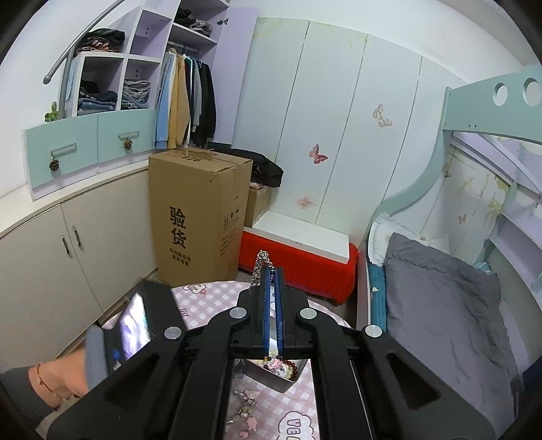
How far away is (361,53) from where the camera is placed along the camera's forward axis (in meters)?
0.915

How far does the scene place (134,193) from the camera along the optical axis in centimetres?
87.9

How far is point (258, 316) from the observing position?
0.265 ft

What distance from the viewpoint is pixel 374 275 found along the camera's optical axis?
3.323 feet

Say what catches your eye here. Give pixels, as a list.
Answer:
- silver chain [259,262]

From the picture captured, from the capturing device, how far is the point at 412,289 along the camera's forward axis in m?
0.809

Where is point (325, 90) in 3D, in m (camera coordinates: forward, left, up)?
(1.106, -0.346, 0.823)

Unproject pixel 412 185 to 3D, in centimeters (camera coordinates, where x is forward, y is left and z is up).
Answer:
(114.0, -94.1, 22.9)

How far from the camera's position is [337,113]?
1147 millimetres

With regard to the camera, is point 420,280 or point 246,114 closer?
point 420,280

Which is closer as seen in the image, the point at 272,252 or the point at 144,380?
the point at 144,380

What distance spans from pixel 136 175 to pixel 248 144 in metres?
0.811

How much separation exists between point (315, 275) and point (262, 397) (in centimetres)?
103.2

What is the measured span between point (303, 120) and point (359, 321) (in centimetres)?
121.6

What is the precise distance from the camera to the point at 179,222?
3.110ft

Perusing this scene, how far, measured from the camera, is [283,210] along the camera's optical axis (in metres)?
1.537

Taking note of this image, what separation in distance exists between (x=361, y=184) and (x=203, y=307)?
4.043ft
